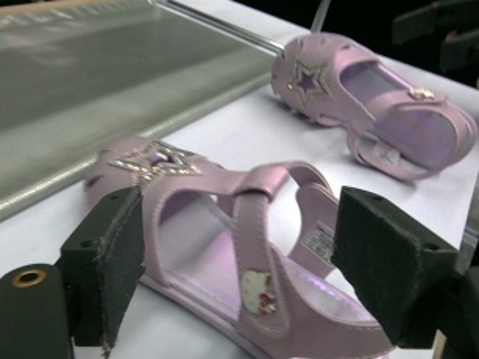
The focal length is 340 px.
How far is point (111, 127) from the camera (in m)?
0.260
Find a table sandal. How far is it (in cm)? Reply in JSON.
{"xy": [255, 291], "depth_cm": 12.1}
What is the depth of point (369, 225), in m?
0.086
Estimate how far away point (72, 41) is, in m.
0.359
